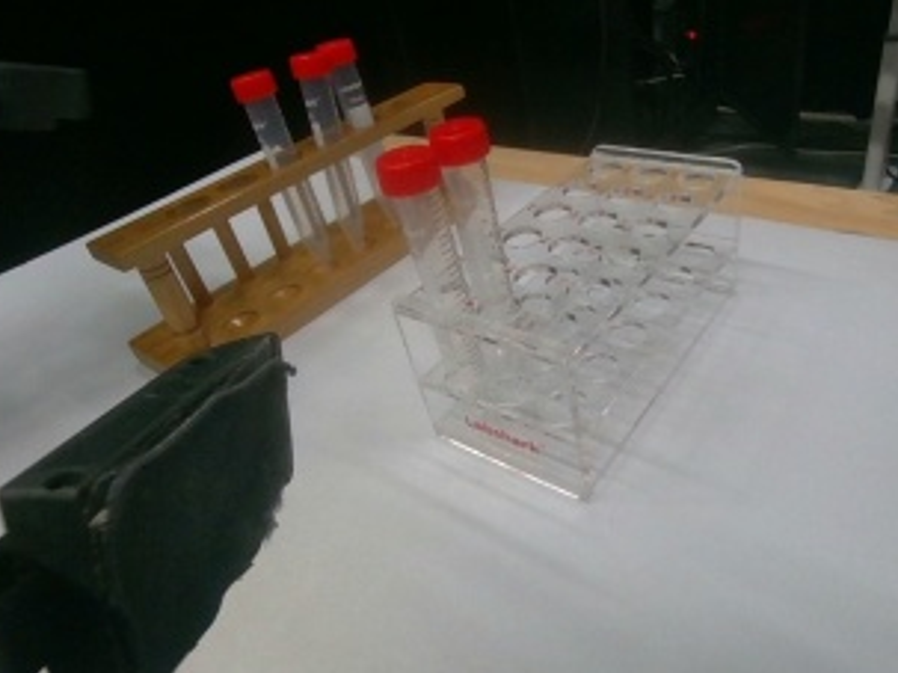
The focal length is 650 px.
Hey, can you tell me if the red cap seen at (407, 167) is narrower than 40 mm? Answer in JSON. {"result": true}
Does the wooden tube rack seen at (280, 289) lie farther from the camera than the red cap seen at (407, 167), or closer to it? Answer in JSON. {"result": "farther"}
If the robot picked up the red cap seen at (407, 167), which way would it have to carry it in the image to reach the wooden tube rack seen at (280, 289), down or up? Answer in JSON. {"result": "down"}
